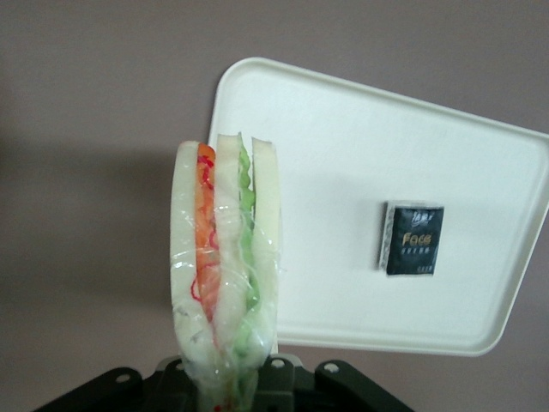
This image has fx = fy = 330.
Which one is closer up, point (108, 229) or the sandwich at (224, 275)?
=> The sandwich at (224, 275).
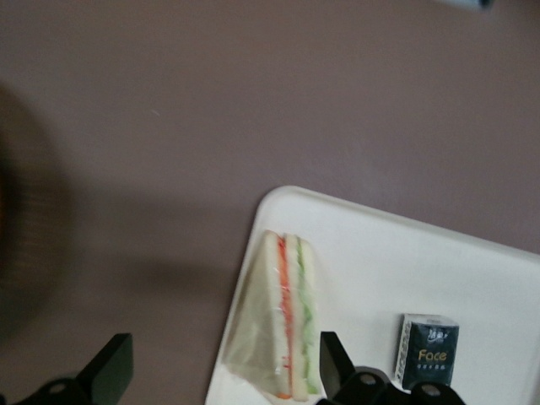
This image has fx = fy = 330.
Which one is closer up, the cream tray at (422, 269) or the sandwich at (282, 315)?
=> The sandwich.
